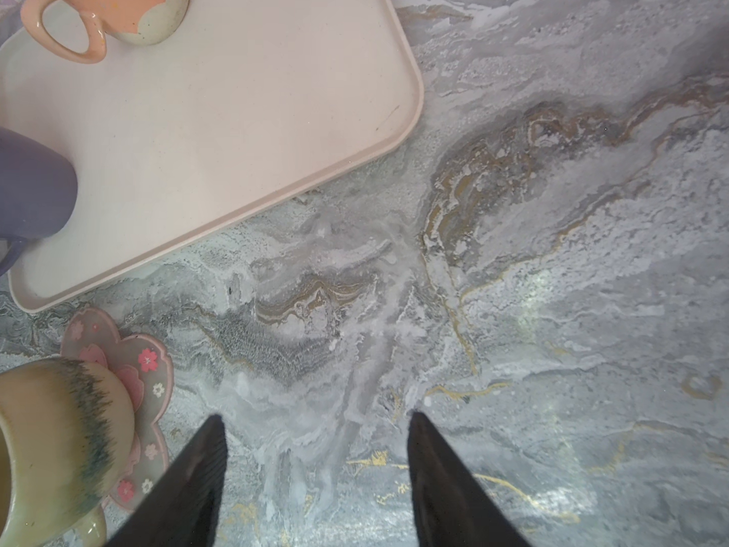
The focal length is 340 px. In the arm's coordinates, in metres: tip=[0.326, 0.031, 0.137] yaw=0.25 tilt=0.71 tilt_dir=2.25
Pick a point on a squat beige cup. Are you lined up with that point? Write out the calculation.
Squat beige cup: pixel (29, 441)
Spot straight below the gripper: (379, 359)
Offset right in the image ≈ -0.175 m
Offset up in the image ≈ -0.036 m
Image right, in the arm's axes = (cos(yaw), sin(yaw)) = (cos(0.25), sin(0.25)) = (0.969, 0.247)
Image up, in the arm's axes = (-sin(yaw), cos(yaw)) = (-0.247, 0.969)
Move = offset right × image right + offset up × image up = -0.175 × (0.969, 0.247) + (-0.036) × (-0.247, 0.969) = (-0.161, -0.078) m
Goal = tip + move = (0.326, 0.031) + (-0.161, -0.078) = (0.165, -0.047) m
Length of the move = √((-0.161)² + (-0.078)²) = 0.179 m
Lined up (within 0.02 m)? 0.179 ≥ 0.02, so no
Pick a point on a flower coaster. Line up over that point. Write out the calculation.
Flower coaster: pixel (134, 356)
Spot straight below the gripper: (379, 359)
Offset right in the image ≈ -0.192 m
Offset up in the image ≈ -0.007 m
Image right, in the arm's axes = (cos(yaw), sin(yaw)) = (cos(0.25), sin(0.25)) = (0.969, 0.247)
Image up, in the arm's axes = (-sin(yaw), cos(yaw)) = (-0.247, 0.969)
Move = offset right × image right + offset up × image up = -0.192 × (0.969, 0.247) + (-0.007) × (-0.247, 0.969) = (-0.184, -0.054) m
Goal = tip + move = (0.326, 0.031) + (-0.184, -0.054) = (0.142, -0.023) m
Length of the move = √((-0.184)² + (-0.054)²) = 0.192 m
Already lined up (within 0.02 m)? 0.192 ≥ 0.02, so no
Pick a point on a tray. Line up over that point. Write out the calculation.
Tray: pixel (211, 122)
Spot straight below the gripper: (379, 359)
Offset right in the image ≈ -0.125 m
Offset up in the image ≈ 0.163 m
Image right, in the arm's axes = (cos(yaw), sin(yaw)) = (cos(0.25), sin(0.25)) = (0.969, 0.247)
Image up, in the arm's axes = (-sin(yaw), cos(yaw)) = (-0.247, 0.969)
Move = offset right × image right + offset up × image up = -0.125 × (0.969, 0.247) + 0.163 × (-0.247, 0.969) = (-0.161, 0.127) m
Goal = tip + move = (0.326, 0.031) + (-0.161, 0.127) = (0.165, 0.158) m
Length of the move = √((-0.161)² + 0.127²) = 0.205 m
Already lined up (within 0.02 m)? 0.205 ≥ 0.02, so no
